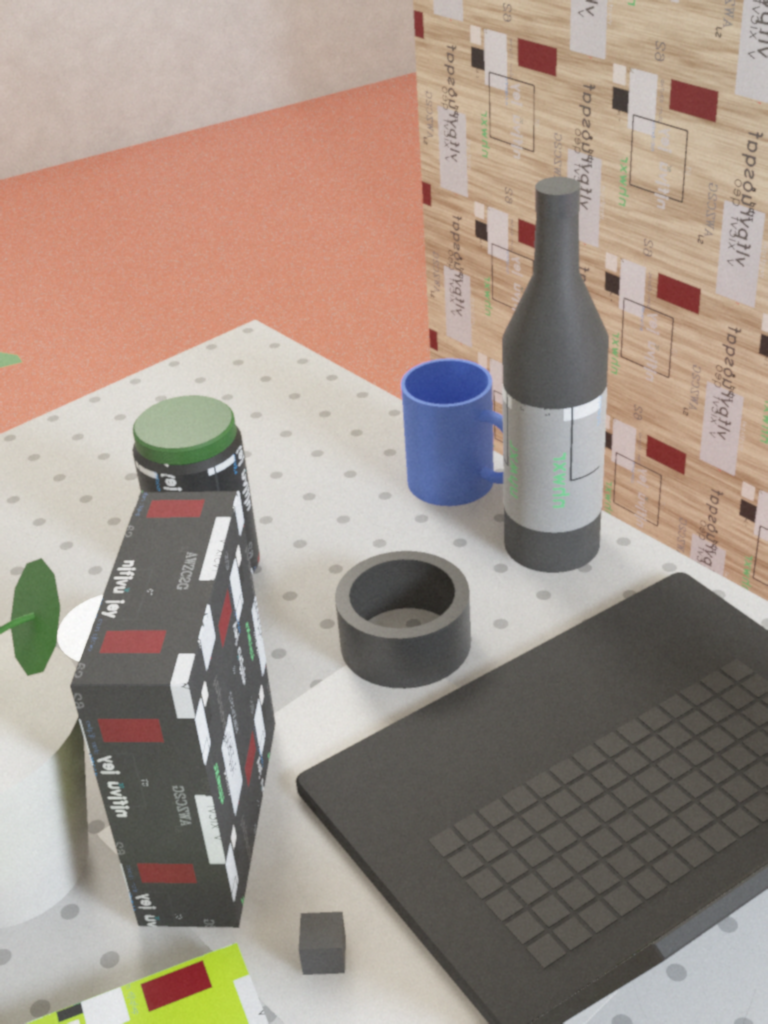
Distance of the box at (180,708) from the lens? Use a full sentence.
The photo places the box at (180,708) at a depth of 67.3 cm.
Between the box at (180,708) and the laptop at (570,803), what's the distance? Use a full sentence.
The direct distance between the box at (180,708) and the laptop at (570,803) works out to 28.0 cm.
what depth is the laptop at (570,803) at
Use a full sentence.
The laptop at (570,803) has a depth from the camera of 82.5 cm.
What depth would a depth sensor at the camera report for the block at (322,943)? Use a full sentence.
Seen from the camera, the block at (322,943) lies at a depth of 74.1 cm.
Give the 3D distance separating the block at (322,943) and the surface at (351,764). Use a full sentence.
In the real scene, the block at (322,943) and the surface at (351,764) are separated by 14.5 cm, point to point.
